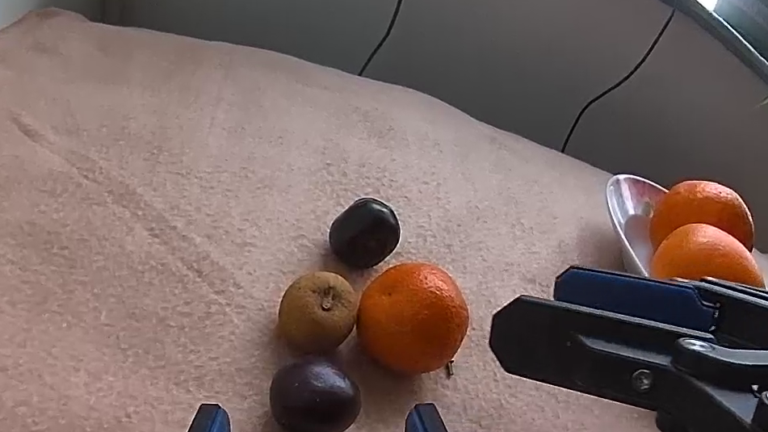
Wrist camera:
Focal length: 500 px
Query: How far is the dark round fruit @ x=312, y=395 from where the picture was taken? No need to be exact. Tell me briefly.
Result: From where the picture was taken, the dark round fruit @ x=312, y=395 is about 13 centimeters away.
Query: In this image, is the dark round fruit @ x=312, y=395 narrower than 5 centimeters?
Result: Yes
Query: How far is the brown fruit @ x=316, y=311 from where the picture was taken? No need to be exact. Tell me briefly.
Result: The depth of the brown fruit @ x=316, y=311 is 15 centimeters.
